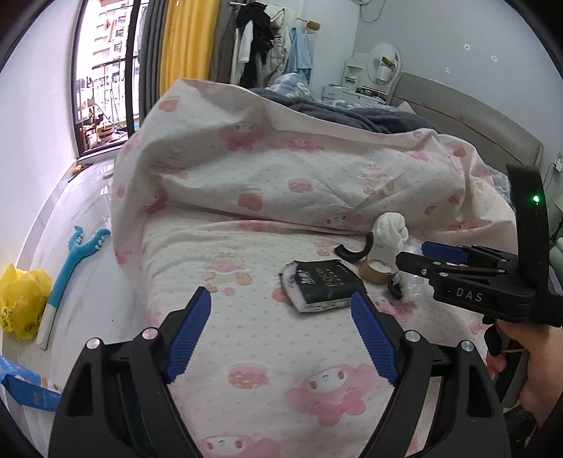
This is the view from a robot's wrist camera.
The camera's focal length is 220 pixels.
- I'm trying to figure out how much farther back pixel [194, 68] is than pixel [212, 314]. Any idea? A rough figure will do.
- 111 cm.
- Where in the image do you see the bed, and how far from the camera (in cm)?
- [267, 338], 16 cm
